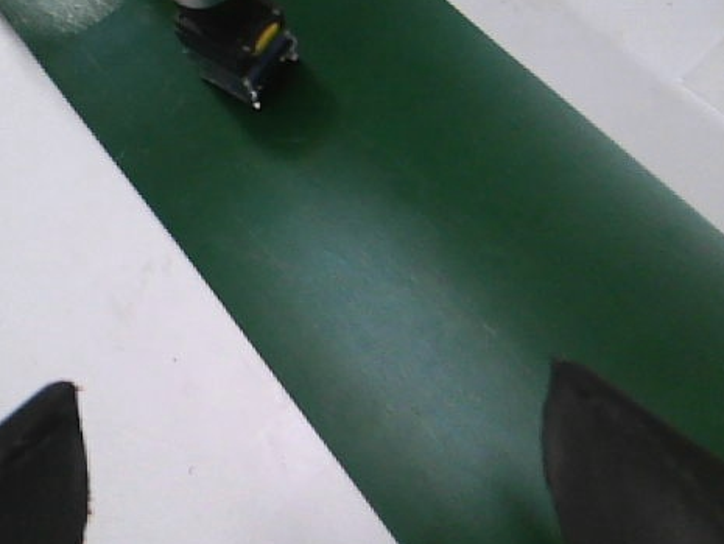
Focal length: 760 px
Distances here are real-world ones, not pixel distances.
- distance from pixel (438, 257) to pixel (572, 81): 146mm
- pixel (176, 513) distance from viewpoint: 327mm
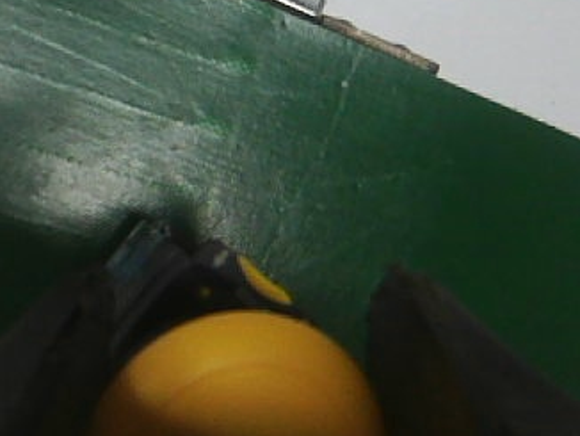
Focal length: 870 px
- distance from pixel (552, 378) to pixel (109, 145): 121mm
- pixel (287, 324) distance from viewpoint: 119mm
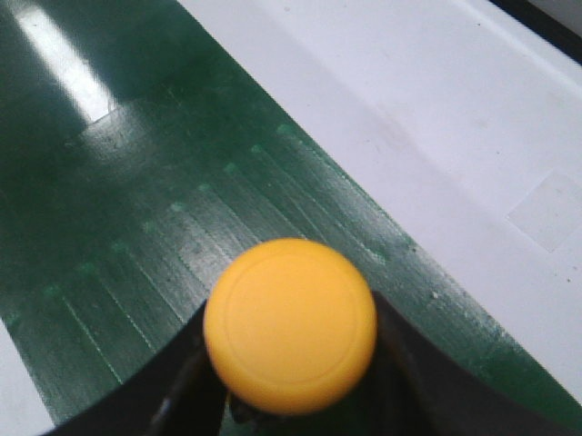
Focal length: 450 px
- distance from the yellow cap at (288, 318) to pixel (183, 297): 94mm
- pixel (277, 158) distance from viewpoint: 201mm
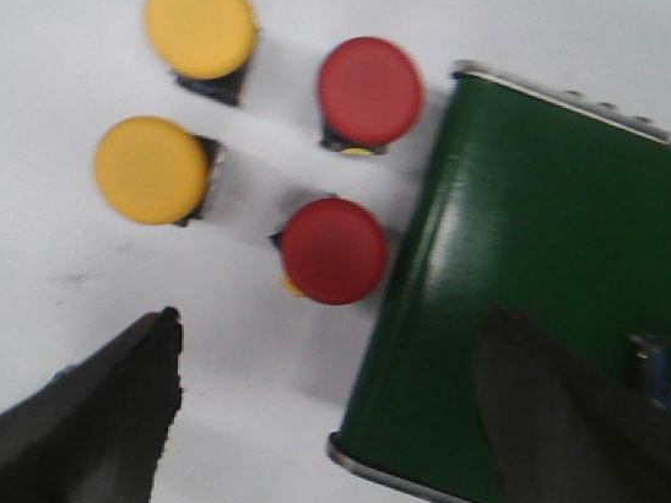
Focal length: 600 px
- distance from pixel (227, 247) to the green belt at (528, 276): 137mm
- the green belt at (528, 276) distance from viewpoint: 225mm
